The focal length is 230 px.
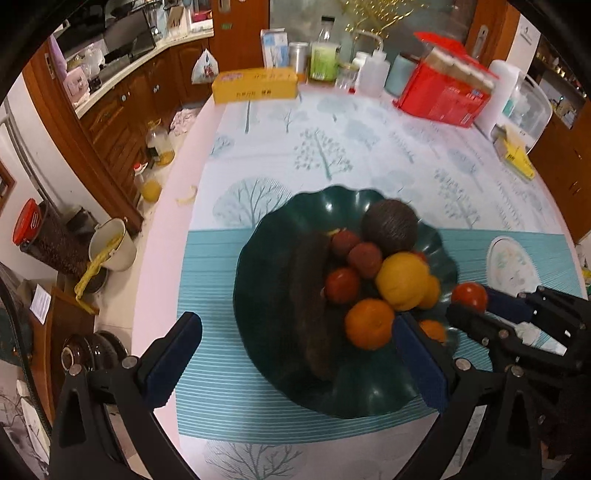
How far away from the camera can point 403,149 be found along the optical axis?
346 mm

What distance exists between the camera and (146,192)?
3.558 feet

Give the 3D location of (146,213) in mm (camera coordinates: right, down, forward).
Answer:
(-861, -217, 1112)

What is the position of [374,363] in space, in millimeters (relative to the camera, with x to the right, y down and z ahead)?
(75, 106, 184)

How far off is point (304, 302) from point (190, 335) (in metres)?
0.104

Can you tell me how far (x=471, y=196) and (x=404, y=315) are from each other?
1.186 ft

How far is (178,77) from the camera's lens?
4.331ft

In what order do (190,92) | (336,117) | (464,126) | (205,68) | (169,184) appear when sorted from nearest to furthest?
(169,184), (336,117), (464,126), (205,68), (190,92)

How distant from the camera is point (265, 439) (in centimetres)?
15.3

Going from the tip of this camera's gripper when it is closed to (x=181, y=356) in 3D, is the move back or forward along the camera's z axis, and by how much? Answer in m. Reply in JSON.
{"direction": "back", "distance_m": 0.047}

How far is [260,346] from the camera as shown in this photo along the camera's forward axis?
0.175m

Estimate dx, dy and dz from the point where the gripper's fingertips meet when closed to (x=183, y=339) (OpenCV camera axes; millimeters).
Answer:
(-49, 5, -43)

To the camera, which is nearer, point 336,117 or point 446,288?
point 446,288

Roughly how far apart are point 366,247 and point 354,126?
0.289 meters

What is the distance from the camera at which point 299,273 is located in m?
0.194

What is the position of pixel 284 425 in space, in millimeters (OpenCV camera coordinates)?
(-9, 159, 161)

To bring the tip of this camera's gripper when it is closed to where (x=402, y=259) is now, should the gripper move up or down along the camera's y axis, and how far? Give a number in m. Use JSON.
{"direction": "up", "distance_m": 0.027}

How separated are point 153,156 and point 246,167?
4.502 feet

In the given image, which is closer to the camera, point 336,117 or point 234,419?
point 234,419

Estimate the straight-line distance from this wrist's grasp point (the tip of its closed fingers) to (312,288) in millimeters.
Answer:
59

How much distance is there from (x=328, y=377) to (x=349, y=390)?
25 mm

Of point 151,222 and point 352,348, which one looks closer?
point 352,348

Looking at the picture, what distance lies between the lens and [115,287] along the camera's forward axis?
0.907m

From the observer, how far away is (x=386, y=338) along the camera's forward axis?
169mm

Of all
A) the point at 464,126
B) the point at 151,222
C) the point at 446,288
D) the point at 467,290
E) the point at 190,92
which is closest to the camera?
the point at 467,290

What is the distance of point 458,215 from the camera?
0.285 metres

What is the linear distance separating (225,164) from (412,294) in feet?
0.949
